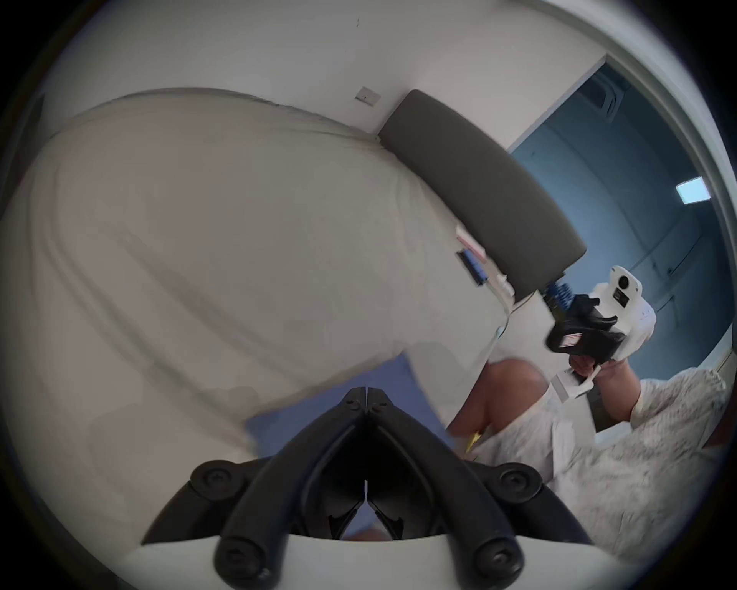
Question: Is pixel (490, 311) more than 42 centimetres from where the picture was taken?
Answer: Yes

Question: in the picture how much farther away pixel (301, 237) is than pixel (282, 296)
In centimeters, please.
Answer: About 8.4 centimetres

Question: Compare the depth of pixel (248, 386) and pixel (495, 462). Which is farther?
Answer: Pixel (495, 462)

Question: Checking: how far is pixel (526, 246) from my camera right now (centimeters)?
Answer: About 89.8 centimetres

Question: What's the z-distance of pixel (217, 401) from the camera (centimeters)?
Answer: About 18.4 centimetres

